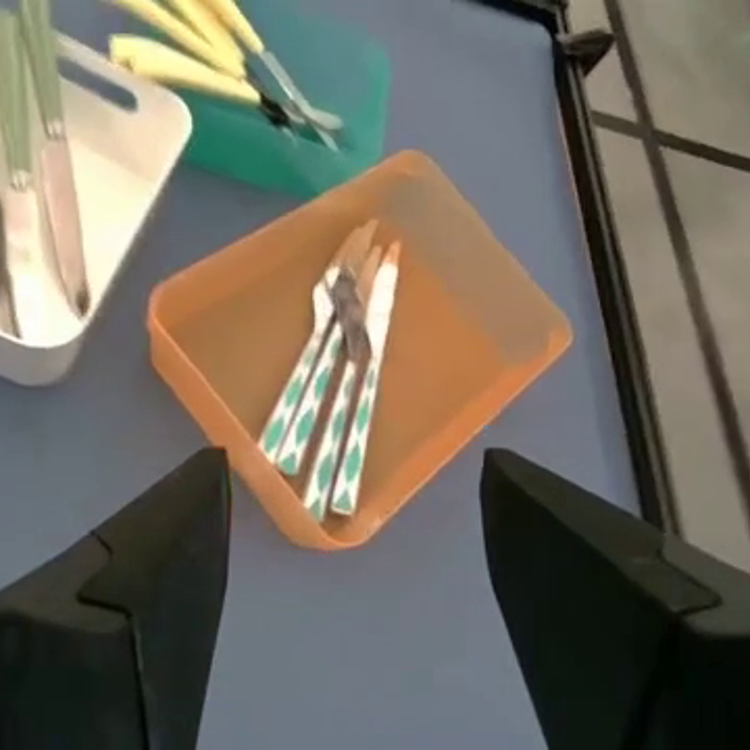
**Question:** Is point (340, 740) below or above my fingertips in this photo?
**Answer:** Below

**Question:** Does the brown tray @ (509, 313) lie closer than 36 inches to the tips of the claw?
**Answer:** Yep

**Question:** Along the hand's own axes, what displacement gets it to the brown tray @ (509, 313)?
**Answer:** Right 5.9 inches, then down 3.3 inches, then forward 15.7 inches

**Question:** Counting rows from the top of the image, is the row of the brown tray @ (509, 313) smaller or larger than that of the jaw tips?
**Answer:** Smaller

